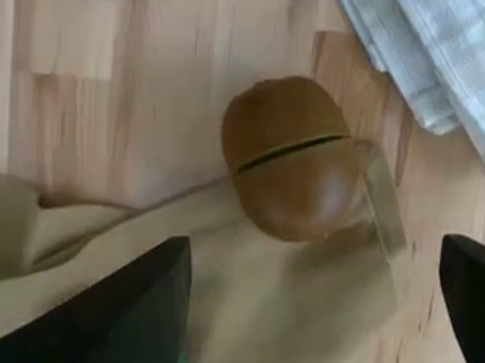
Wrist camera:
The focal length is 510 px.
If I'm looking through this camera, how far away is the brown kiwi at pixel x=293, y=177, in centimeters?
approx. 18.5 centimeters
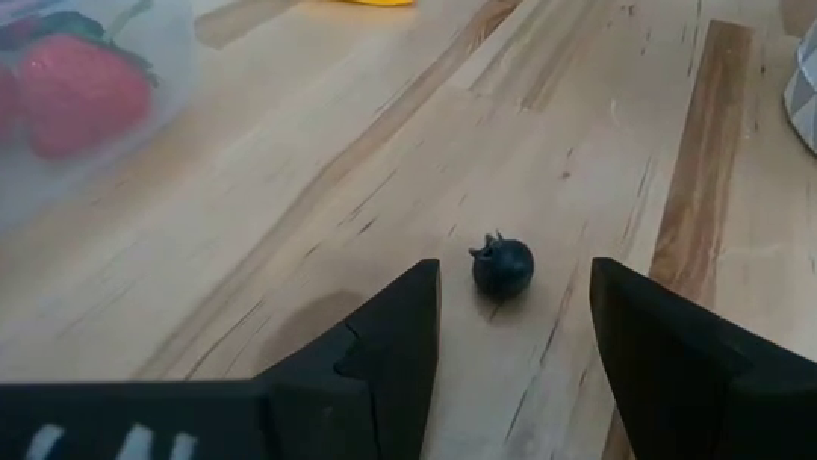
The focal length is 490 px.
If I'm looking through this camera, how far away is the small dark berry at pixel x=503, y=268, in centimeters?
approx. 11.4 centimeters
